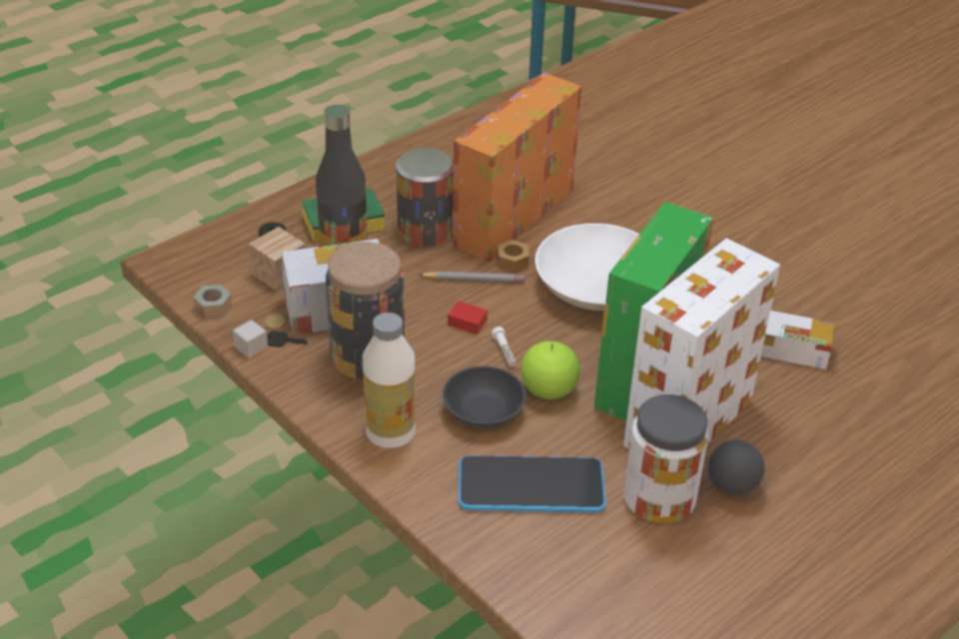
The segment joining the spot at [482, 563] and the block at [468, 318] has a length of thirty-six centimetres.
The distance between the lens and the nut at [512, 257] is one hundred seventy-one centimetres.
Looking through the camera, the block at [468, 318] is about one hundred sixty-two centimetres away.
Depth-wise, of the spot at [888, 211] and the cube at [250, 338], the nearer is the cube at [250, 338].
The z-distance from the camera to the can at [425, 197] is one hundred seventy centimetres.
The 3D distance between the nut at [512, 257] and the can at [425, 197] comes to thirteen centimetres.
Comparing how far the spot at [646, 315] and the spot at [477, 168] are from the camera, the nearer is the spot at [646, 315].
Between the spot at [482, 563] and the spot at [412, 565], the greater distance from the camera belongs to the spot at [412, 565].
